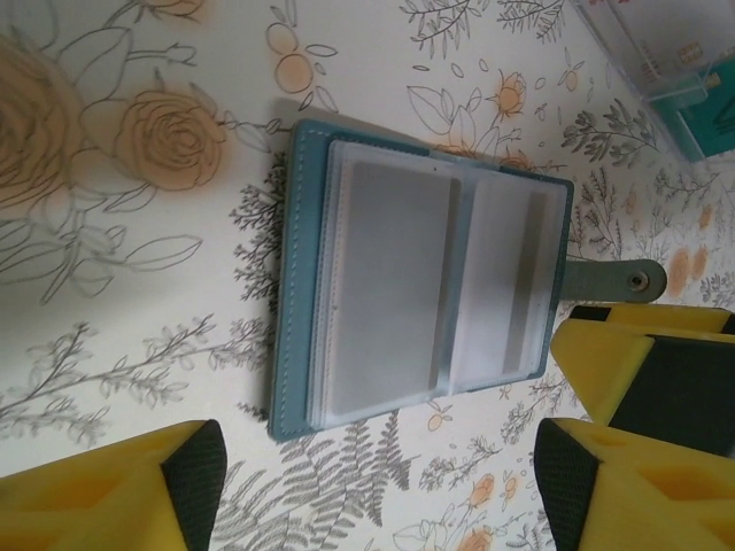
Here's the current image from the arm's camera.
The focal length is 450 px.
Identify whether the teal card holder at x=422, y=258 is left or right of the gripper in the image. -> right
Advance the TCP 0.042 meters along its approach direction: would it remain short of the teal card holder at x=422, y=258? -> yes
